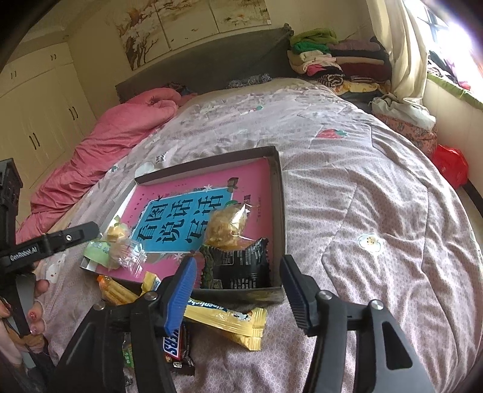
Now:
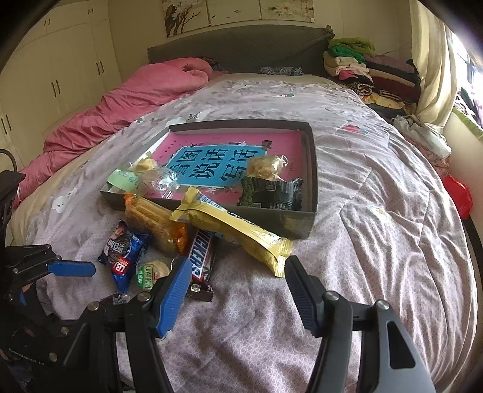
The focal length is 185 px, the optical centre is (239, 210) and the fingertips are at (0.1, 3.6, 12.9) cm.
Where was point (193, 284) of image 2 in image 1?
[173, 361]
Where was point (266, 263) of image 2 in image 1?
[236, 342]
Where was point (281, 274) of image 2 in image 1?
[256, 347]
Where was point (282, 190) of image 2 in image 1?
[241, 262]
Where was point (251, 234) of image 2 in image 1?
[212, 322]
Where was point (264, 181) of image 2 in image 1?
[220, 252]
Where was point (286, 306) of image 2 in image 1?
[263, 380]
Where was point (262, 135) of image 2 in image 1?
[228, 172]
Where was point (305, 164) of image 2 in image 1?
[276, 202]
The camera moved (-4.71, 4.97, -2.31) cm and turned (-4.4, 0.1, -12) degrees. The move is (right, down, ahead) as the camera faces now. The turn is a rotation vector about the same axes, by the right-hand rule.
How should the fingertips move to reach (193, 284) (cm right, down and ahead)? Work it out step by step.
In image 1: (173, 361)
Lens distortion: too large to triangulate
Depth by eye ≈ 15.5 cm
Right of the camera ≈ -4.2 cm
Down from the camera ≈ 6.6 cm
Offset = (right, down, depth) - fingertips = (-4.2, 6.6, 15.5) - (0.1, 3.6, 12.9) = (-4.3, 3.0, 2.6) cm
Between the fingers? no
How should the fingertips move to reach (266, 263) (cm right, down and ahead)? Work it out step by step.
In image 1: (236, 342)
Lens distortion: too large to triangulate
Depth by eye ≈ 15.6 cm
Right of the camera = (x - centre x) * depth / focal length = (266 - 239) * 15.6 / 185 = 2.3 cm
Down from the camera = (y - centre y) * depth / focal length = (263 - 210) * 15.6 / 185 = 4.5 cm
Offset = (right, down, depth) - fingertips = (2.3, 4.5, 15.6) - (0.1, 3.6, 12.9) = (2.2, 0.9, 2.7) cm
Between the fingers? no
